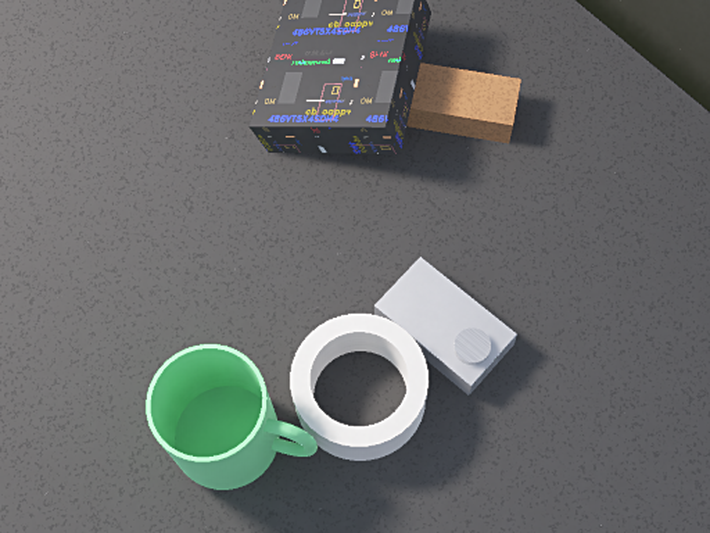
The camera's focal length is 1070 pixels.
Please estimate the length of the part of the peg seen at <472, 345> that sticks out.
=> 0.7 cm
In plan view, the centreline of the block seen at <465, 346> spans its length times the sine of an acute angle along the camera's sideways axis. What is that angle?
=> 44 deg
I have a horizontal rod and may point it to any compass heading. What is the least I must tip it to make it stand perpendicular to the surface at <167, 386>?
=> 0 deg
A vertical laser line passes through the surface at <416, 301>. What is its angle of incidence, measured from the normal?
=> 0 deg
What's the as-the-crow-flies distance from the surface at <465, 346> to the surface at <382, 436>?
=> 10.1 cm
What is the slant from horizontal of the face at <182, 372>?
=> 90 deg
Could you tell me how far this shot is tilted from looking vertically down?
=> 23 deg
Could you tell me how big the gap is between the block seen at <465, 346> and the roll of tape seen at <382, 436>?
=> 0.5 cm
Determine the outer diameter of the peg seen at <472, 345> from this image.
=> 2.9 cm
